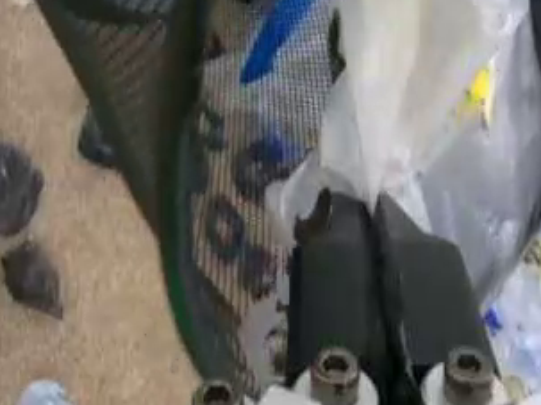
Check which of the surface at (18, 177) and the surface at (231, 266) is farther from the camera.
surface at (231, 266)

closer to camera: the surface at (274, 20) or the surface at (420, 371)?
surface at (420, 371)

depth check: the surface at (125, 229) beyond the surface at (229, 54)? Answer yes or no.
no

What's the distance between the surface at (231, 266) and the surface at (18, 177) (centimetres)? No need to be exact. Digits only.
22

